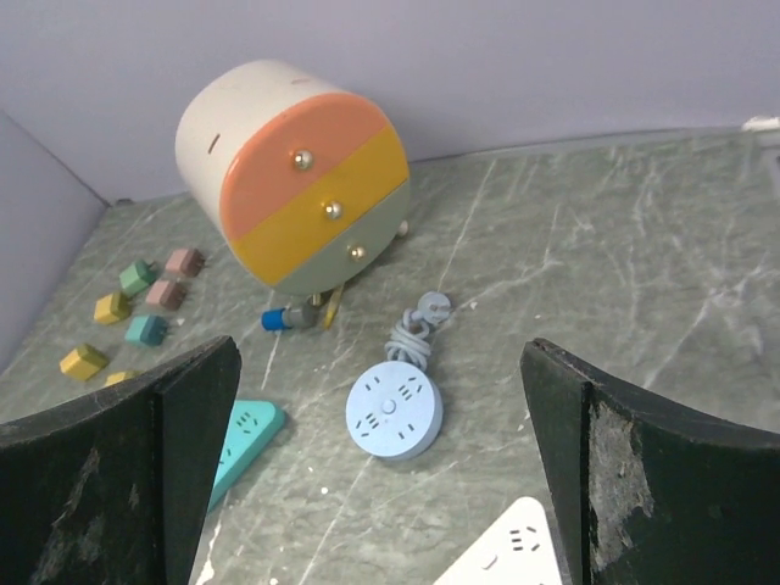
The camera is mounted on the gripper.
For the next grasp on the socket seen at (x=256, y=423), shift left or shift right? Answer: left
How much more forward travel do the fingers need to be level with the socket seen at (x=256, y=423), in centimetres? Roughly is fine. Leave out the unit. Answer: 14
